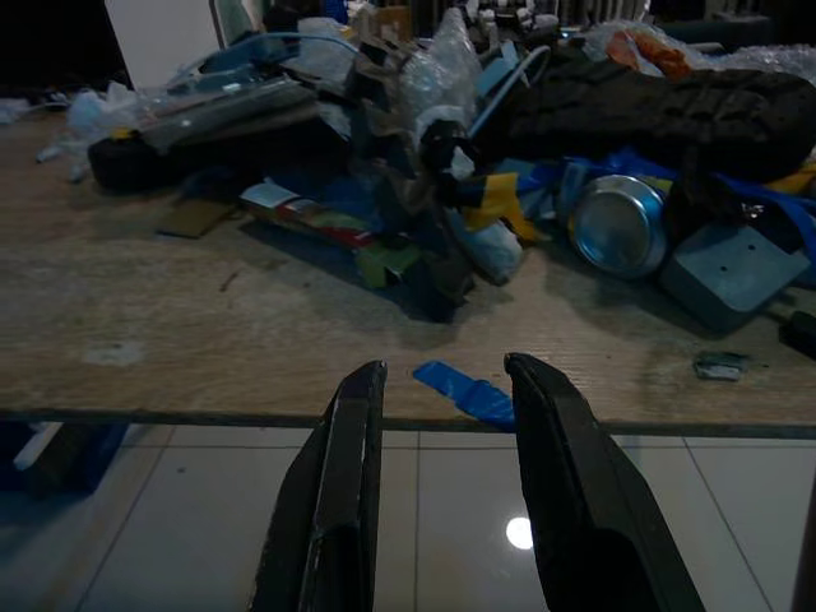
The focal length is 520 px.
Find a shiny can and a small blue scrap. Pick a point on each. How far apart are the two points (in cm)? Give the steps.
Shiny can: at (621, 222), depth ≈ 29.9 cm
Small blue scrap: at (464, 392), depth ≈ 24.5 cm
Offset across the image ≈ 13.0 cm
Depth offset = 29.9 − 24.5 = 5.4 cm
Distance = √(offset across the image² + depth offset²) = √(13.0² + 5.4²) = 14.1 cm
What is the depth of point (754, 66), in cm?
40.9
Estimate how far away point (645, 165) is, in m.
0.33
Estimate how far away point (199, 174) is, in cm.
48.6
